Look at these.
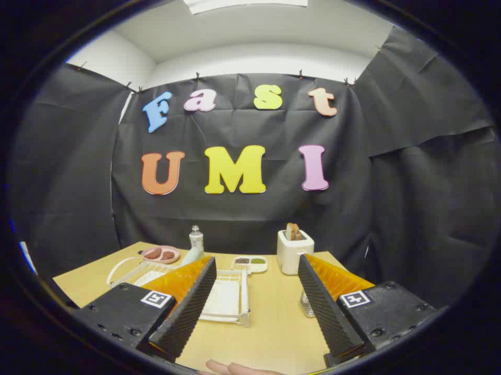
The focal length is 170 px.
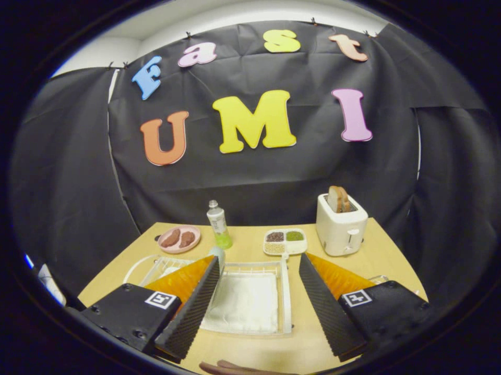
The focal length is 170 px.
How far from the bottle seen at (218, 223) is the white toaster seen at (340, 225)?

~400 mm

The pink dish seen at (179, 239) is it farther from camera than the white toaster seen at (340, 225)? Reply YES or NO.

YES

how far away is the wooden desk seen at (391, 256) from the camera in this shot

~362 mm

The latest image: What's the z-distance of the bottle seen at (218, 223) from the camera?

~574 mm

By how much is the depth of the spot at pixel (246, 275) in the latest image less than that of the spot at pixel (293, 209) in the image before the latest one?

493 mm

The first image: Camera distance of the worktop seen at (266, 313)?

~343 mm

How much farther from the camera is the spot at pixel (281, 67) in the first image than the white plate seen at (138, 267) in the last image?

522 mm

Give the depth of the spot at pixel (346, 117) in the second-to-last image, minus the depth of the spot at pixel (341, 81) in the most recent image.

358 mm

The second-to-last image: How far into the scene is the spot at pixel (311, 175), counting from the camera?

~937 mm

